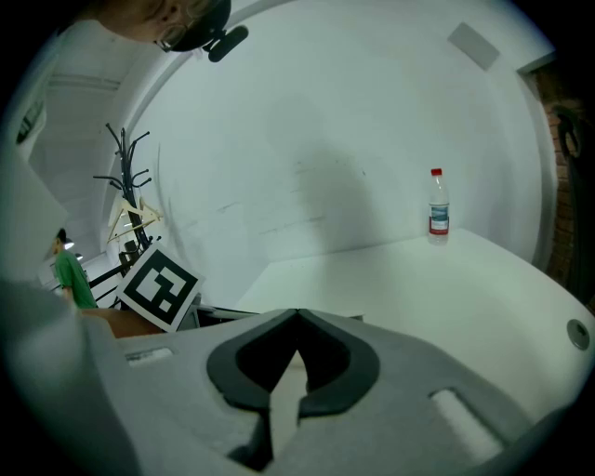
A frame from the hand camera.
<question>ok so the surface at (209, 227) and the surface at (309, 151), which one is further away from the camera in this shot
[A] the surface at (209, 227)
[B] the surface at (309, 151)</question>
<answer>[A]</answer>
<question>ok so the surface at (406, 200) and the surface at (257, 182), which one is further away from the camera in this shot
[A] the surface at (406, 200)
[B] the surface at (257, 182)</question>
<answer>[B]</answer>
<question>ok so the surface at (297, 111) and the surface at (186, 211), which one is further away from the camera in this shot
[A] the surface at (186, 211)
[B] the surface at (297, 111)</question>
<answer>[A]</answer>
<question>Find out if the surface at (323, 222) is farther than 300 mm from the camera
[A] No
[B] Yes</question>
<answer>[B]</answer>
